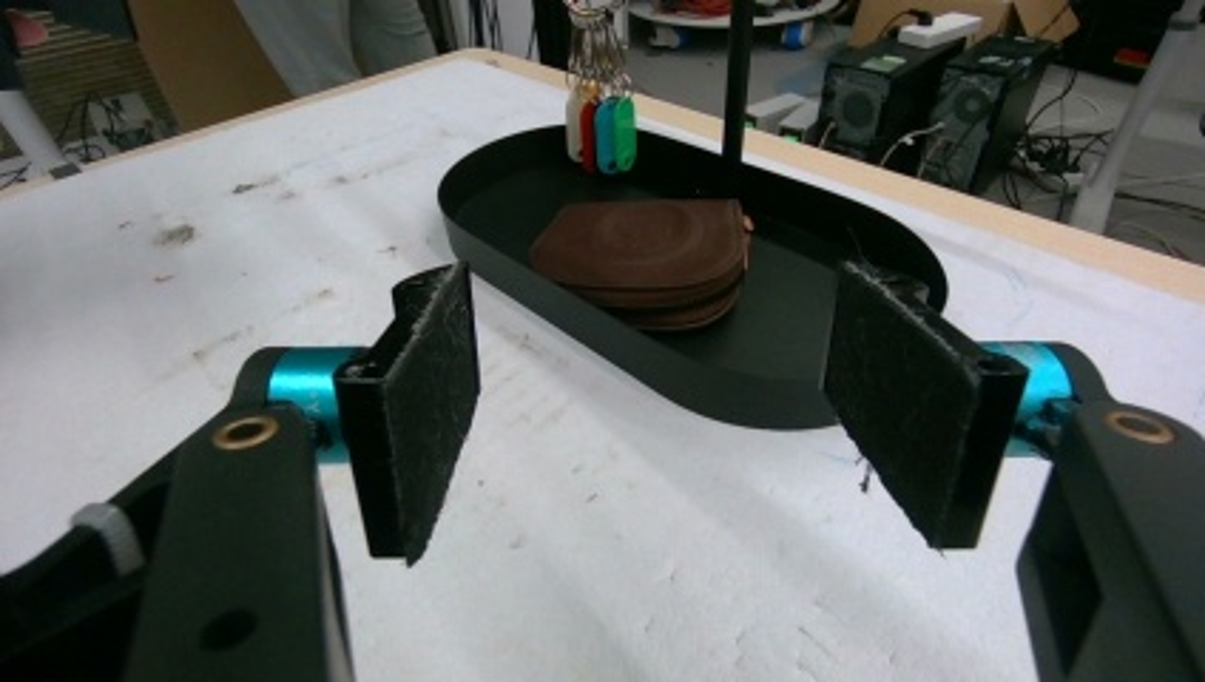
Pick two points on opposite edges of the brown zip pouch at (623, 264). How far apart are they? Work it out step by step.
True size ≈ 10.5 cm
Edges: (532, 264), (746, 264)
Size in pixels = 746 - 532 = 214 px
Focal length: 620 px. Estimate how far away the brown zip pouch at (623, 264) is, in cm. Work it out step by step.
Depth = focal length × true size / size in pixels = 620 × 10.5 / 214 = 30.4 cm
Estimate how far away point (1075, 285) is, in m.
0.311
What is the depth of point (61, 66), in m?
1.649
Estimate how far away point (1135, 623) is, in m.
0.052
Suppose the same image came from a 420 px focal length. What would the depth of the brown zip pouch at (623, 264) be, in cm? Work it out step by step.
Depth = focal length × true size / size in pixels = 420 × 10.5 / 214 = 20.6 cm
